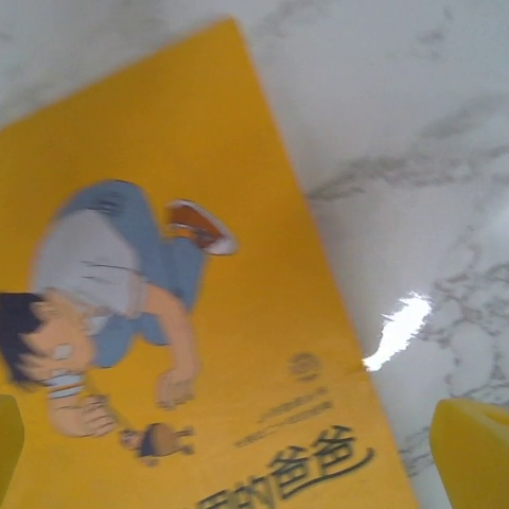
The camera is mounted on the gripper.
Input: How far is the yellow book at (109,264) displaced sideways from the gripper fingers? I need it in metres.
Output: 0.038 m to the left
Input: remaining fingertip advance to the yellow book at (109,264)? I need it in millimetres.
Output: 52 mm
